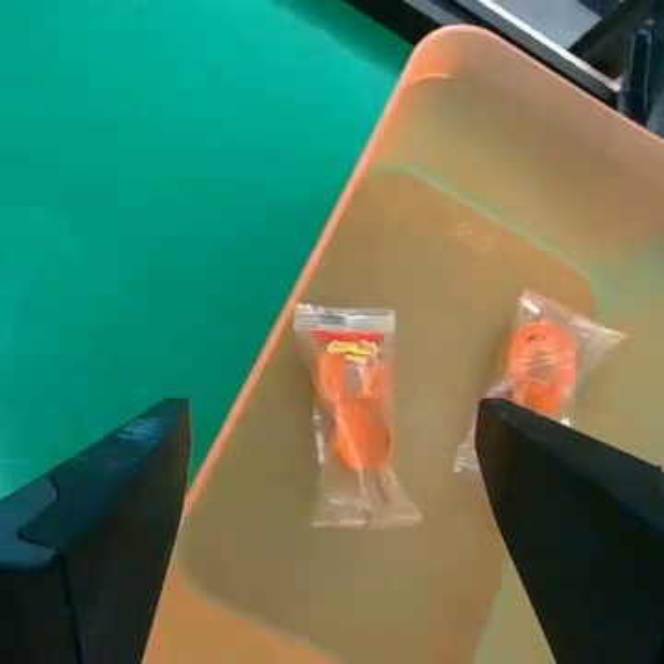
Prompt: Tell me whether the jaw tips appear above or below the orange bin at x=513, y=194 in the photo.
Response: Below

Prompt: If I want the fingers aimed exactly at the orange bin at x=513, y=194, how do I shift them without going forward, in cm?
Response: 6.9 cm right, 2.5 cm up

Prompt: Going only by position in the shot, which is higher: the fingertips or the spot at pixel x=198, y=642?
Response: The fingertips

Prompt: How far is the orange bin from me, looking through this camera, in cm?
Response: About 21.8 cm

